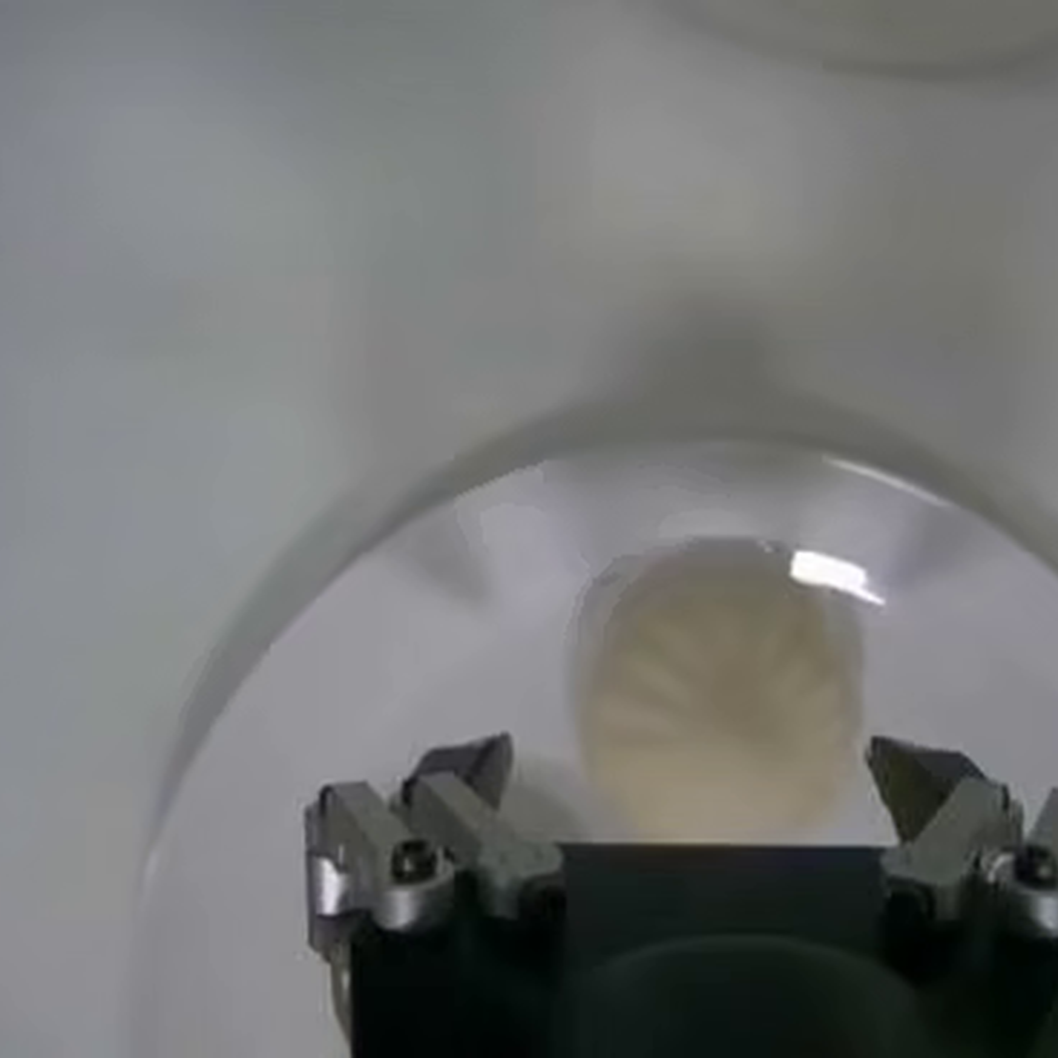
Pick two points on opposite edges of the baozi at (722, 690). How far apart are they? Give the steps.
True span ≈ 8.9 cm
Edge pixels: (570, 690), (861, 690)
Span in the image = 861 − 570 = 291 px
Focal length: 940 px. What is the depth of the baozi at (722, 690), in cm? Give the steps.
Depth = focal length × true span ÷ span in the image = 940 × 8.9 ÷ 291 = 28.7 cm
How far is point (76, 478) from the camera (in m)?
0.280
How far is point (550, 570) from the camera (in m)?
0.276
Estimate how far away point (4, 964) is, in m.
0.271
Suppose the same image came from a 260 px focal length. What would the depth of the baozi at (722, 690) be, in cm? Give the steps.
Depth = focal length × true span ÷ span in the image = 260 × 8.9 ÷ 291 = 8.0 cm
